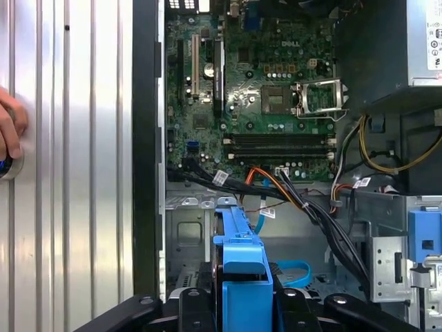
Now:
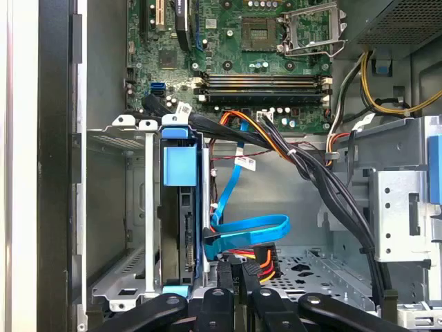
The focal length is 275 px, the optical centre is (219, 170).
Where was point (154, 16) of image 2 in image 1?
[190, 86]
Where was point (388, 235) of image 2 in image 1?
[380, 283]
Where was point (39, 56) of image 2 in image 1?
[132, 161]
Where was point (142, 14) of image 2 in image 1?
[179, 83]
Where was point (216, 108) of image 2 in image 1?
[241, 163]
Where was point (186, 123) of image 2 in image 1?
[234, 203]
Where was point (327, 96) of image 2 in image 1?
[332, 153]
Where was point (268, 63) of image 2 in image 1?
[284, 124]
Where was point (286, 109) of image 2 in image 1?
[299, 163]
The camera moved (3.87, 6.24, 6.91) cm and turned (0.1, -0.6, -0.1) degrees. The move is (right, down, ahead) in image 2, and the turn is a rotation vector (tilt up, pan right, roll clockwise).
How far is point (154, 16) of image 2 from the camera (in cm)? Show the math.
Same point in image 1: (190, 86)
Lens distortion: small
Corrected for the turn = (190, 86) rotated by (-0.1, 0.6, 0.1) degrees = (193, 87)
Parallax in y = 87 - 16 = 71 px
Pixels from centre = 87 - 170 = -83 px
Depth = (focal length · move down - pixels from centre · move ahead) / parallax = (275 · 6.24 - (-83) · 6.91) / 71 = (1716 - (-573.53)) / 71 = 2289.53 / 71 = 32.2 cm
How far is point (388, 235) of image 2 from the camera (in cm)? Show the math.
Same point in image 1: (380, 283)
Lens distortion: small
Corrected for the turn = (380, 283) rotated by (-0.1, 0.6, 0.1) degrees = (384, 285)
Parallax in y = 285 - 235 = 50 px
Pixels from centre = 285 - 170 = 115 px
Depth = (focal length · move down - pixels from centre · move ahead) / parallax = (275 · 6.24 - 115 · 6.91) / 50 = (1716 - 794.65) / 50 = 921.35 / 50 = 18.4 cm
